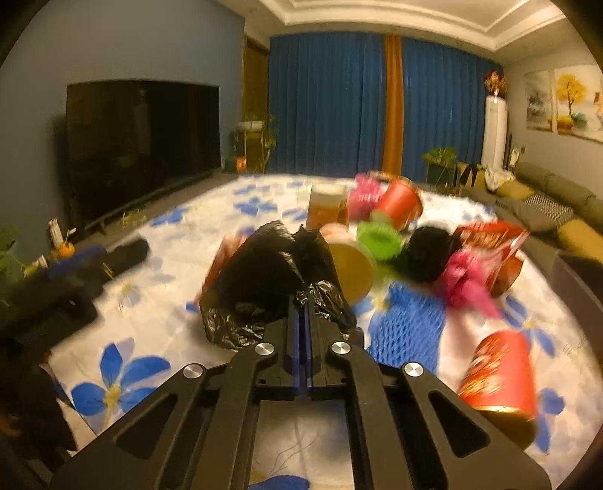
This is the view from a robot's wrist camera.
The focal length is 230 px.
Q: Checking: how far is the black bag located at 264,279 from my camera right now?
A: 13.2 centimetres
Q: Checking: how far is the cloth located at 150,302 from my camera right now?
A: 21.8 centimetres
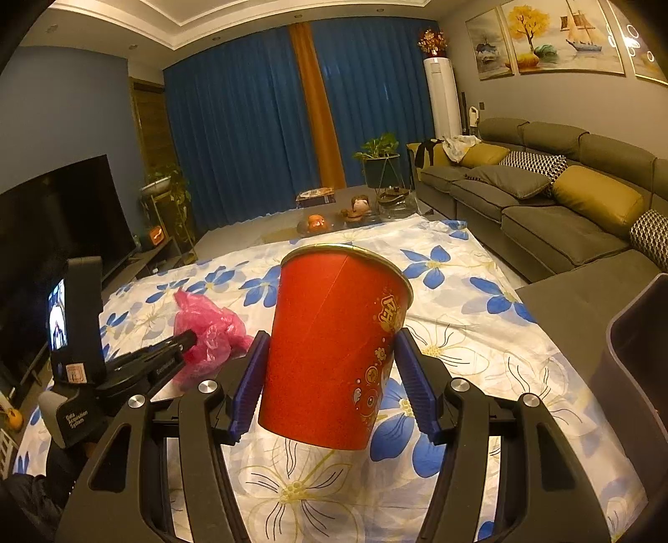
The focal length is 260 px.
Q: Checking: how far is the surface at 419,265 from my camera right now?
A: 34.7 centimetres
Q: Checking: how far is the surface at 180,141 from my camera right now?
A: 249.3 centimetres
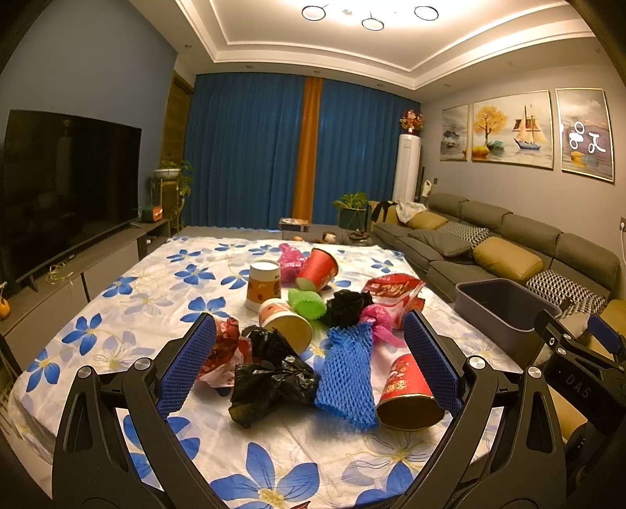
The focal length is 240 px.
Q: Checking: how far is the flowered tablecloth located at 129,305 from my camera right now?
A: 34.0 centimetres
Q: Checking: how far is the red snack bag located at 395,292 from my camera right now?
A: 42.2 centimetres
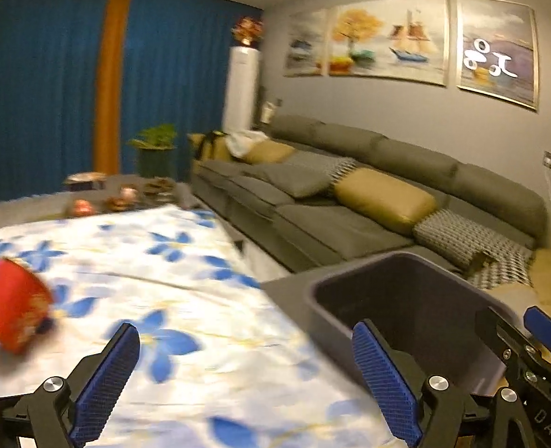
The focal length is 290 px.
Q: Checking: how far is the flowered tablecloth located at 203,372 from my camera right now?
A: 23.0 centimetres
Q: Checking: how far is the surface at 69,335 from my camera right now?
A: 22.4 centimetres
